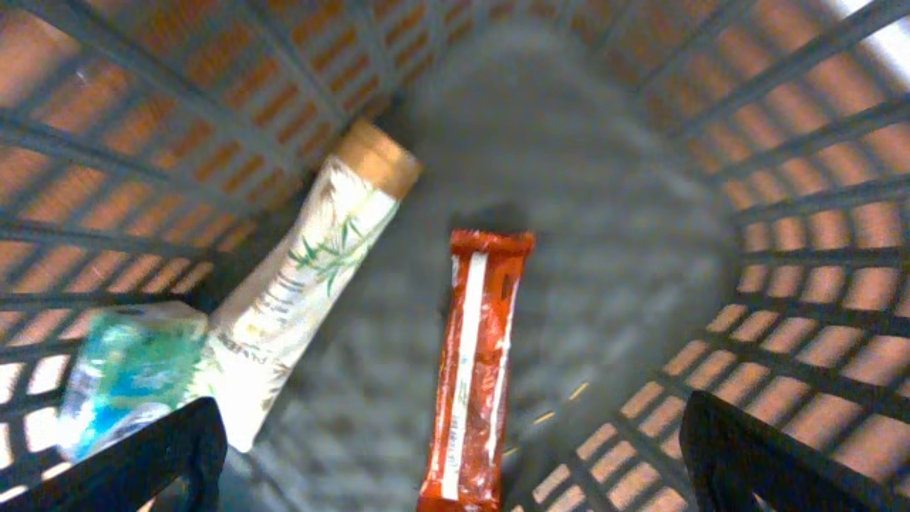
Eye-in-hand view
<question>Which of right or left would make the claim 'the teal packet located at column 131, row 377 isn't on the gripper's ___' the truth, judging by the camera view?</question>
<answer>right</answer>
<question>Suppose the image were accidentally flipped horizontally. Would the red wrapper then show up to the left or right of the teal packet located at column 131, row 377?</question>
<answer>left</answer>
